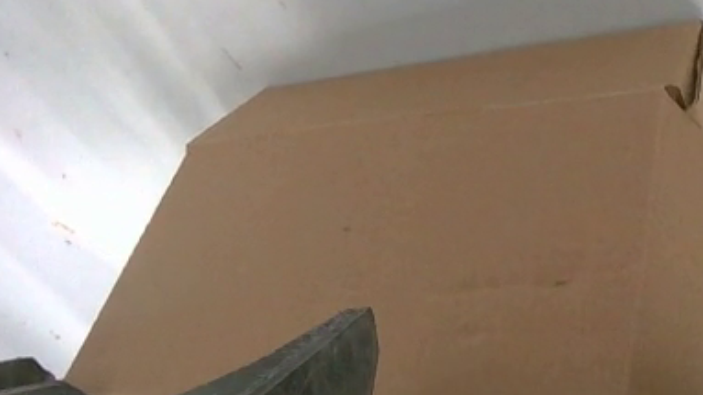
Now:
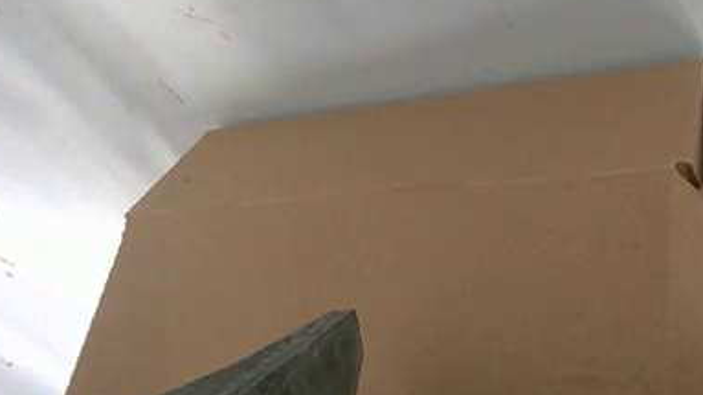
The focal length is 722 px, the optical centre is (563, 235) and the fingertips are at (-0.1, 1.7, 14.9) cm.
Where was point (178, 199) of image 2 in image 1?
[234, 131]
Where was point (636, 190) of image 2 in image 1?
[629, 106]
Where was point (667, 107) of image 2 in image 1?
[663, 51]
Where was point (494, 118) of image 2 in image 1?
[515, 71]
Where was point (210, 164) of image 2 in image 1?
[262, 110]
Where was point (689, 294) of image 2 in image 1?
[669, 188]
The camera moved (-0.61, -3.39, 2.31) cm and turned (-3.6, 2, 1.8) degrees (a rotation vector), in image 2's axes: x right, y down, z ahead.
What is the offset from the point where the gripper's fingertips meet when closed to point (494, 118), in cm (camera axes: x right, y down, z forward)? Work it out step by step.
In image 1: (515, 71)
Lens distortion: small
Without the rotation = (515, 71) rotated by (3.6, -2, -1.8) degrees = (483, 24)
Disparity in y = 24 − 118 = -94 px
Pixels from centre = 24 − 235 = -211 px
Depth = (focal length × move down − pixels from centre × move ahead) / disparity = (722 × (-3.39) − (-211) × 2.31) / (-94) = (-2447.58 − (-487.41)) / (-94) = -1960.17 / (-94) = 20.9 cm
Right of the camera = (x − centre x) × depth / focal length = (494 − 563) × 20.9 / 722 = -2.0 cm
Down from the camera = (y − centre y) × depth / focal length = (118 − 235) × 20.9 / 722 = -3.4 cm
Offset = (right, down, depth) − fingertips = (-2.0, -3.4, 20.9) − (-0.1, 1.7, 14.9) = (-1.9, -5.1, 6.0) cm
Between the fingers? no
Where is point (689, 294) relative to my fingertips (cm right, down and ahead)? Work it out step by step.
In image 1: (669, 188)
Lens distortion: small
Without the rotation = (669, 188) rotated by (3.6, -2, -1.8) degrees = (642, 140)
Disparity in y = 140 − 294 = -154 px
Pixels from centre = 140 − 235 = -95 px
Depth = (focal length × move down − pixels from centre × move ahead) / disparity = (722 × (-3.39) − (-95) × 2.31) / (-154) = (-2447.58 − (-219.45)) / (-154) = -2228.13 / (-154) = 14.5 cm
Right of the camera = (x − centre x) × depth / focal length = (689 − 563) × 14.5 / 722 = 2.5 cm
Down from the camera = (y − centre y) × depth / focal length = (294 − 235) × 14.5 / 722 = 1.2 cm
Offset = (right, down, depth) − fingertips = (2.5, 1.2, 14.5) − (-0.1, 1.7, 14.9) = (2.6, -0.5, -0.4) cm
Between the fingers? maybe
